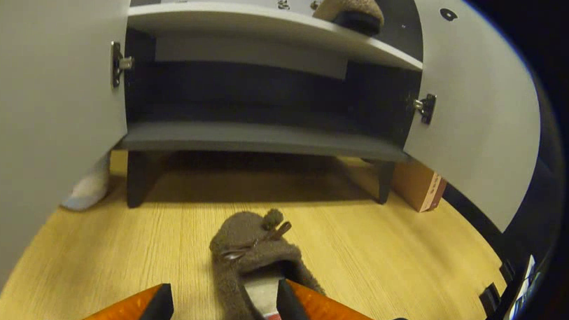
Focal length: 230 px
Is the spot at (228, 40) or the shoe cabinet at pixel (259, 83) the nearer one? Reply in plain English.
That would be the spot at (228, 40).
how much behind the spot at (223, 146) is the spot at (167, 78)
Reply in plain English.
That's about 7.2in.
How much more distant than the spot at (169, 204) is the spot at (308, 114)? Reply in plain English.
The spot at (308, 114) sits 8.4in further back.
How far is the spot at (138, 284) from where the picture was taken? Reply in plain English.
It's about 7.2in away.
